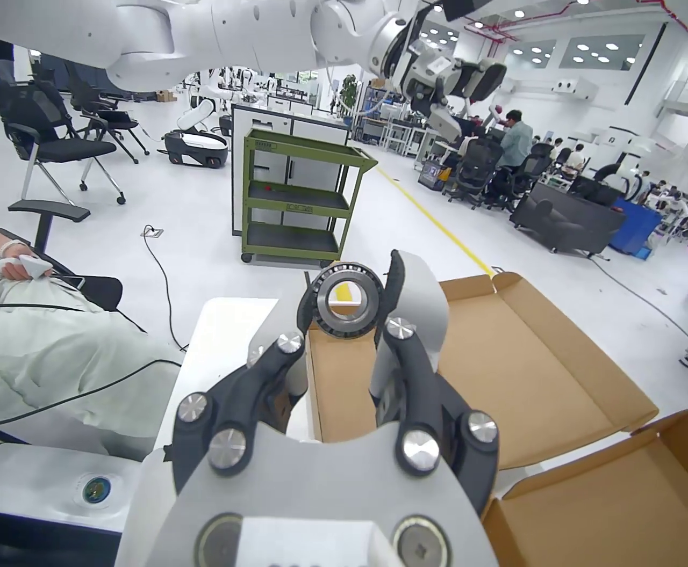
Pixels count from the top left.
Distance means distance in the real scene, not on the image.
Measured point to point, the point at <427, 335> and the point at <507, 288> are 54.0cm apart.
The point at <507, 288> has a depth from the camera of 52.3cm.
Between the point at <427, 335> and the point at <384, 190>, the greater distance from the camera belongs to the point at <384, 190>.
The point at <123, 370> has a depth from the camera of 47.2cm.
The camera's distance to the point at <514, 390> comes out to 38.2cm.
